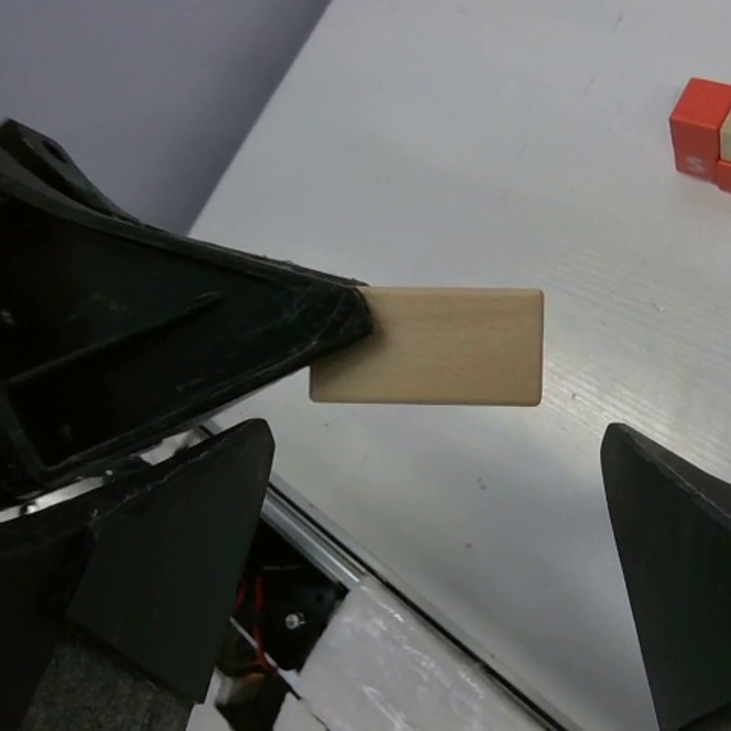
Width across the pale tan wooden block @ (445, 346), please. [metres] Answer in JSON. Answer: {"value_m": 0.03}
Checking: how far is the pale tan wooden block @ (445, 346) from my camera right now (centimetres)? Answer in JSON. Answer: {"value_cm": 15}
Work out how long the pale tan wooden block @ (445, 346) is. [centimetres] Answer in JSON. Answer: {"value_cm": 5}
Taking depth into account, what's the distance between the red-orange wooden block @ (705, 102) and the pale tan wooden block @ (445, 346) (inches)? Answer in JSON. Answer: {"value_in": 11}
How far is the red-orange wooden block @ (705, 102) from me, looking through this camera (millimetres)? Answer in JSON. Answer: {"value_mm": 341}
